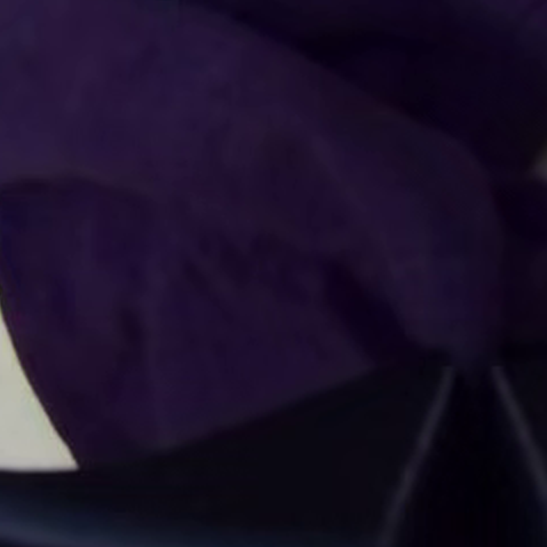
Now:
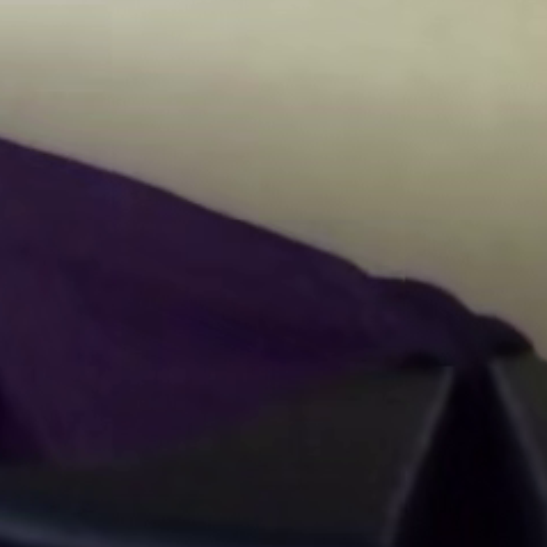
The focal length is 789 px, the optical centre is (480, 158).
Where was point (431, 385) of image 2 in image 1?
on the gripper
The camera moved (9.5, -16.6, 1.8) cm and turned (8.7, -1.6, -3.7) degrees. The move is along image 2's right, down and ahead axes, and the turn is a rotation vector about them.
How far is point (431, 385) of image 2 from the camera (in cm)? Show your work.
Match in image 1: it moves with the camera, so can't triangulate
Estimated depth: about 8.1 cm
